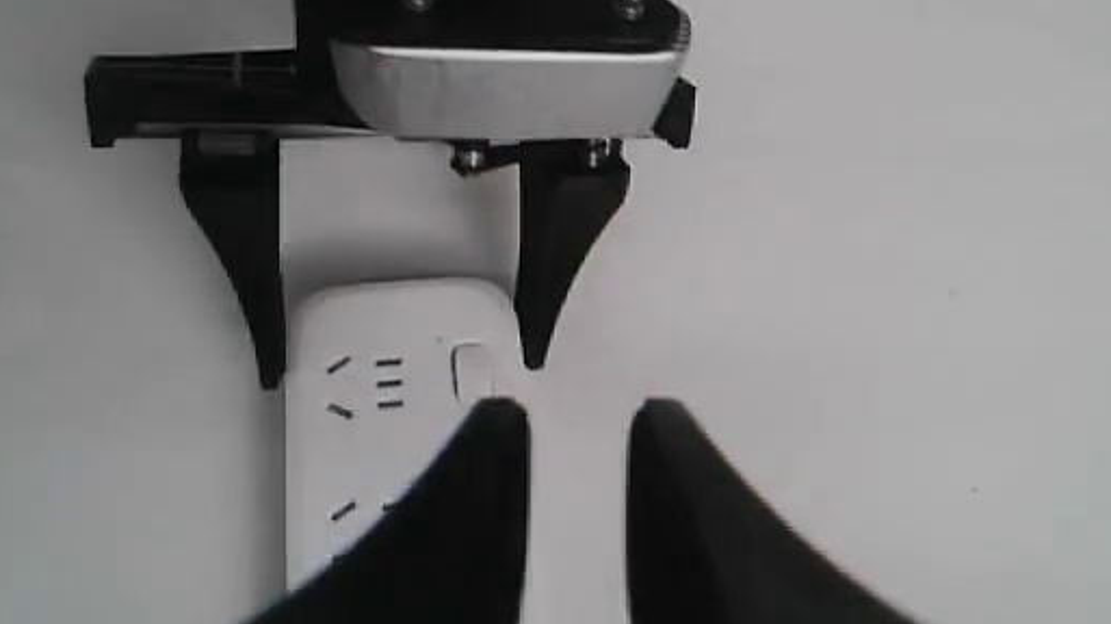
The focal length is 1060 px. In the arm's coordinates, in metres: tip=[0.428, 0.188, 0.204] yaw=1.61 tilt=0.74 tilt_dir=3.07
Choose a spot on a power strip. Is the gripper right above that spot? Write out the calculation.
Power strip: at (390, 365)
Where the gripper would land: (477, 609)
Gap right in the image ≈ -0.030 m
Gap up in the image ≈ 0.068 m
Image right, in the arm's axes = (cos(yaw), sin(yaw)) = (cos(1.61), sin(1.61)) = (-0.039, 0.999)
Image up, in the arm's axes = (-sin(yaw), cos(yaw)) = (-0.999, -0.039)
Move = gap right × image right + gap up × image up = -0.030 × (-0.039, 0.999) + 0.068 × (-0.999, -0.039) = (-0.067, -0.033) m
Goal = tip + move = (0.428, 0.188) + (-0.067, -0.033) = (0.361, 0.155) m
Length of the move = √((-0.067)² + (-0.033)²) = 0.075 m
Lined up (within 0.02 m)? 0.075 ≥ 0.02, so no
